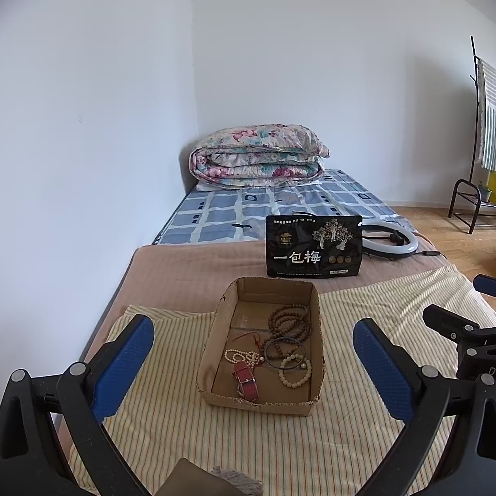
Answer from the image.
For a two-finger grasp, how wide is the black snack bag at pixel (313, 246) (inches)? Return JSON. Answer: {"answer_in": 6.0}
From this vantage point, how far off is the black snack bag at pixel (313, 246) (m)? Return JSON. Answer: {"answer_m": 0.563}
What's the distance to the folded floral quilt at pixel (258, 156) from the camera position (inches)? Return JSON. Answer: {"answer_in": 47.5}
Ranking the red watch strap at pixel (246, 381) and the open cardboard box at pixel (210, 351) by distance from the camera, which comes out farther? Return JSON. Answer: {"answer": "open cardboard box"}
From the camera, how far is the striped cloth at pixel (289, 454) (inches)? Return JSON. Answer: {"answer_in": 9.6}
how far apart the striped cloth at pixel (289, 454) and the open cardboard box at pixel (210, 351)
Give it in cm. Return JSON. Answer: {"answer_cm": 20.3}
